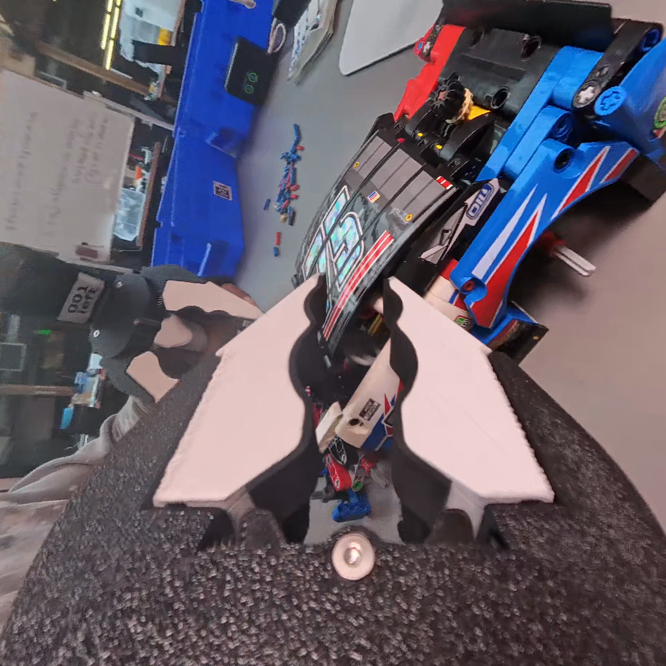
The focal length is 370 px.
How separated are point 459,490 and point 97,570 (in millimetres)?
56

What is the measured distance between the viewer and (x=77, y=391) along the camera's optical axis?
467.2 cm

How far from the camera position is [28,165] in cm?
210.7

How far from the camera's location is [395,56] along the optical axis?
0.27m

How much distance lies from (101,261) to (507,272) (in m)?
2.71

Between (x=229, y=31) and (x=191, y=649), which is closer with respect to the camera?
(x=191, y=649)

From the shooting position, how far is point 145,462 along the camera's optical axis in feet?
0.24

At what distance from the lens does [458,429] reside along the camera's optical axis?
74 mm

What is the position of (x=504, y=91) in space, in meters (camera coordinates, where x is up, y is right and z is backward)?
(0.082, 0.059, -0.120)

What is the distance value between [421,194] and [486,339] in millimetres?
59

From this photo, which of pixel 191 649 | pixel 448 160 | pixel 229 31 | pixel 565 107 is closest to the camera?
pixel 191 649

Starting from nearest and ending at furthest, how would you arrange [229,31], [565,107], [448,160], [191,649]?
[191,649] → [565,107] → [448,160] → [229,31]

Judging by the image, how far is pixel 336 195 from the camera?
0.16 m

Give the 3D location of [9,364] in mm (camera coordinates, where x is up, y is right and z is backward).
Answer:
(-387, -4184, -5233)

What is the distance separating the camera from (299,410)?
80 mm

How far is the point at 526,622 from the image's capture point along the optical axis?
46 millimetres

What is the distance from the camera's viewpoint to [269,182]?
0.51 m

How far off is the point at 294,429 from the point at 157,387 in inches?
9.62

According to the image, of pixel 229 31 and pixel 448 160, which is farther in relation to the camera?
pixel 229 31

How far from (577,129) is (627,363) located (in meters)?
0.08

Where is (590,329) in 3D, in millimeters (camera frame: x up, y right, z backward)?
(2, 97, -134)

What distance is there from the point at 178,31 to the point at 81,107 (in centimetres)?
161.1
